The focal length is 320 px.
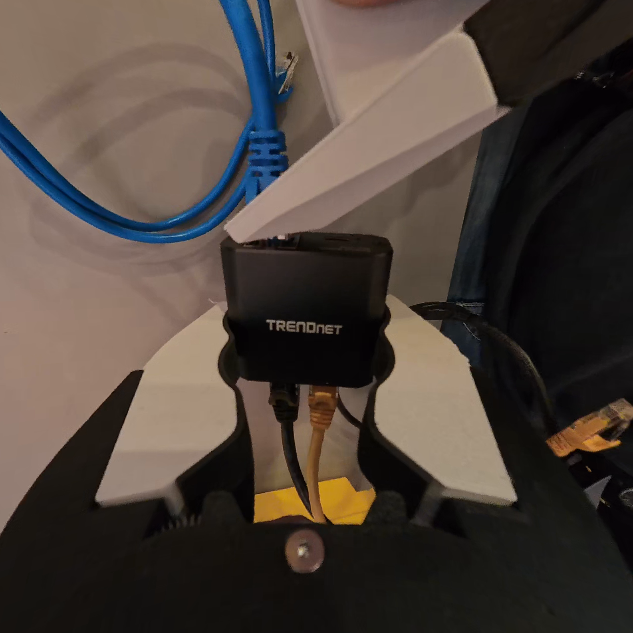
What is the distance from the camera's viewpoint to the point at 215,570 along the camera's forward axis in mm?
45

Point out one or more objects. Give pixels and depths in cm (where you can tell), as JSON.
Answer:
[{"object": "black cord", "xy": [284, 400]}, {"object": "loose yellow plug", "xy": [592, 429], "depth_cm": 14.5}, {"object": "yellow cord", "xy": [322, 404]}, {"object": "black switch", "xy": [305, 288], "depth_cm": 10.0}]

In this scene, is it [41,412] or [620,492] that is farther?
[620,492]

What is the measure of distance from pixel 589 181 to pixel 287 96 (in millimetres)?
237

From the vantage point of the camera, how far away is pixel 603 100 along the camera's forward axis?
10.59 inches

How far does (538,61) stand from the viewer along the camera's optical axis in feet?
0.169

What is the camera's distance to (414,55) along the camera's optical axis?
63 millimetres

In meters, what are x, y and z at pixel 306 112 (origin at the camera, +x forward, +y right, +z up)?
(0.222, -0.007, 0.136)

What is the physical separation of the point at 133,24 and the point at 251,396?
0.258m

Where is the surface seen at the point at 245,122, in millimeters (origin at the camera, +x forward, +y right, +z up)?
(211, -46, 124)

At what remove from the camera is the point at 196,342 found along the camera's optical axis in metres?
0.098

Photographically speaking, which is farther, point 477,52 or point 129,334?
point 129,334

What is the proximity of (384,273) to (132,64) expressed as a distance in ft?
0.640

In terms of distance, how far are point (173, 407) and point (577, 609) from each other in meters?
0.081

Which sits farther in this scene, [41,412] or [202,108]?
[41,412]

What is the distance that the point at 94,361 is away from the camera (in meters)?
0.227

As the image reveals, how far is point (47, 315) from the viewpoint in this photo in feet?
0.679

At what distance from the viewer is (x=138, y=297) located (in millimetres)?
223
